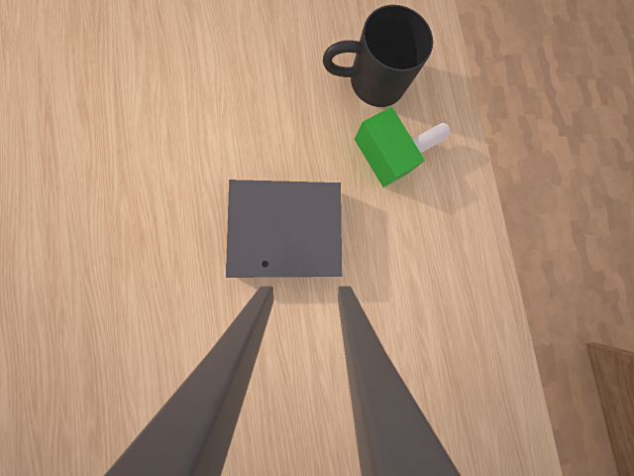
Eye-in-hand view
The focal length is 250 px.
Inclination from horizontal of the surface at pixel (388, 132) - 0°
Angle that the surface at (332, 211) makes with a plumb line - 90°
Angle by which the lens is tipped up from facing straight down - 8°
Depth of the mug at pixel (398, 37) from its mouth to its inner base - 54 millimetres
